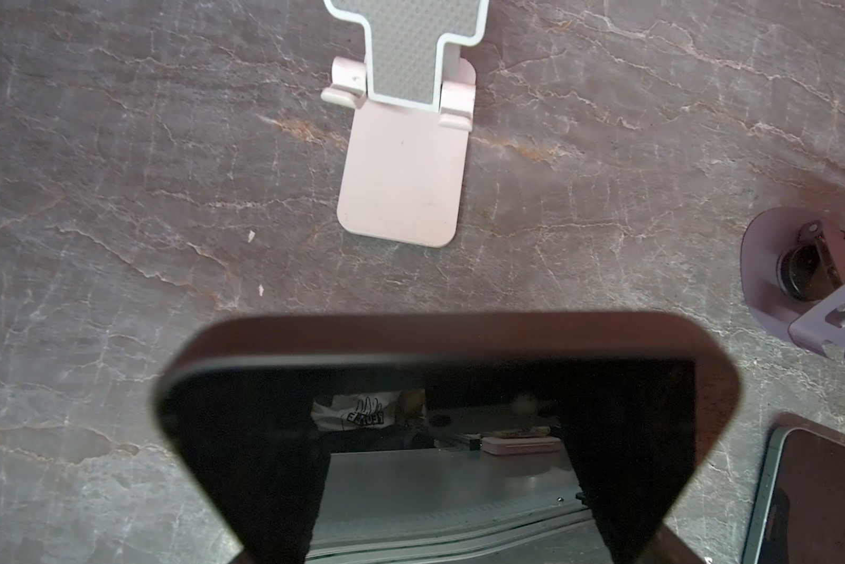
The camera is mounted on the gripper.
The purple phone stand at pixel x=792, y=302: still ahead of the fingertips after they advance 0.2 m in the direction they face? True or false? false
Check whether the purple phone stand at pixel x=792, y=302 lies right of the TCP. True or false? true
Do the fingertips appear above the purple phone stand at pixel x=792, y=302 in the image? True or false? false
